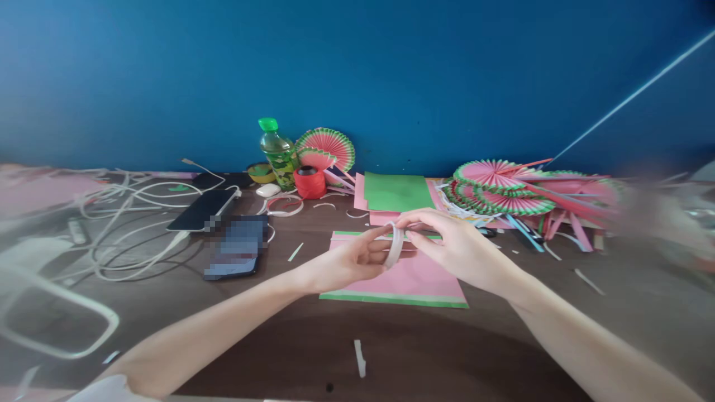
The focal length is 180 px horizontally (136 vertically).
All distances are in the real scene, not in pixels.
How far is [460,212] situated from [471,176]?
107 millimetres

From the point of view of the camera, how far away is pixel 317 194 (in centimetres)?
41.9

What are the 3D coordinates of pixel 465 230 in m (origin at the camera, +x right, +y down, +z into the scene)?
(0.105, 0.034, 0.164)

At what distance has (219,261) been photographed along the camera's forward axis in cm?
29.4

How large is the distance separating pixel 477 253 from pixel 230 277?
340 millimetres

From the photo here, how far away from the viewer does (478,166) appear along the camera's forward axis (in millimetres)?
415

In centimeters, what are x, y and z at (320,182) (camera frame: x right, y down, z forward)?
(-7.0, -6.1, 40.5)

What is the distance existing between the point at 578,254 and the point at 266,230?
0.59 m

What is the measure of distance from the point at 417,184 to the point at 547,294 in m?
0.36

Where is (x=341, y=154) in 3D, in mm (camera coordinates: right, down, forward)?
(-21, -147, 409)

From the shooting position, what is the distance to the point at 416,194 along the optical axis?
44.0 cm

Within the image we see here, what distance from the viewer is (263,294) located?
0.566 feet

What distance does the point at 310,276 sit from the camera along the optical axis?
0.17m

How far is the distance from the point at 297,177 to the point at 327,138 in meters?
0.13

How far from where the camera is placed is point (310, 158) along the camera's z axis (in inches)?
15.80

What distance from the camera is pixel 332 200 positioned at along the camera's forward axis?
430 mm

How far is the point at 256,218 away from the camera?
1.229 feet

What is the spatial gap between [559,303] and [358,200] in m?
0.31
